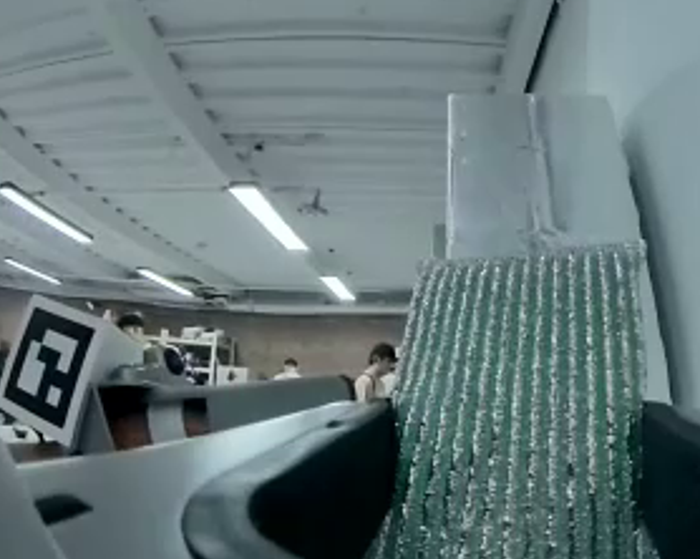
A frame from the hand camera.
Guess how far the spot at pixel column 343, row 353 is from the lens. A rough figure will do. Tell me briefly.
About 582 cm.
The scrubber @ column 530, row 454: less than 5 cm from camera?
no
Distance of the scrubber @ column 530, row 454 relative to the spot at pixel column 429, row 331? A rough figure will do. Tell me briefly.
Around 5 cm.
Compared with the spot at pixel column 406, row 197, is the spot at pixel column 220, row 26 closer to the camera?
yes
